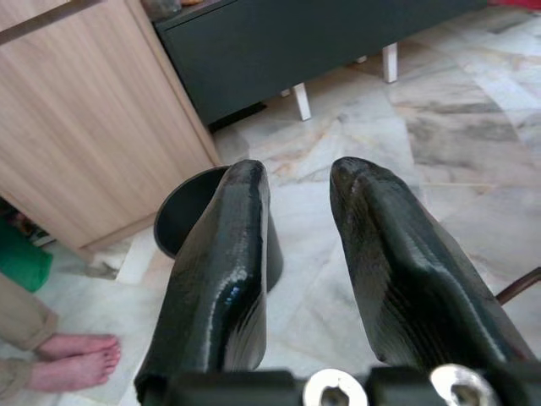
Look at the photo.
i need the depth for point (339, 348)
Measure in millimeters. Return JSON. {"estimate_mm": 789}
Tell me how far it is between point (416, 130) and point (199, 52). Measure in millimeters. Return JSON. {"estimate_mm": 761}
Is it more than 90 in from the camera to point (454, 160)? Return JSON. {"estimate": false}
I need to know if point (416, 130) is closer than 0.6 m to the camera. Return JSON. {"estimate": false}
